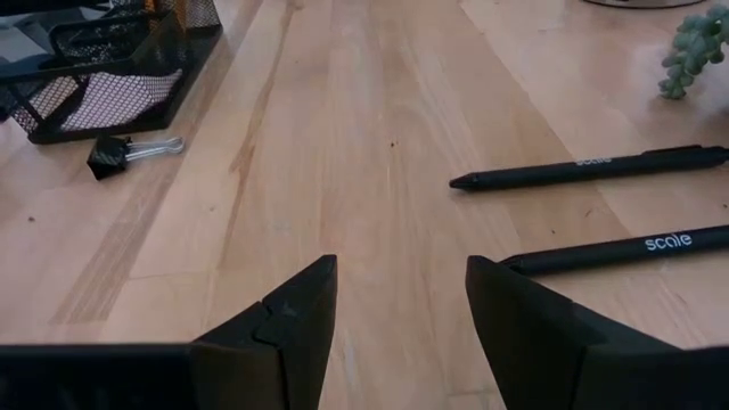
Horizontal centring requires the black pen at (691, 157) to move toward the left.
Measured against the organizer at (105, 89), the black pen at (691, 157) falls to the right in the image.
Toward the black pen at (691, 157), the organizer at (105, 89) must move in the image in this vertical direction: down.
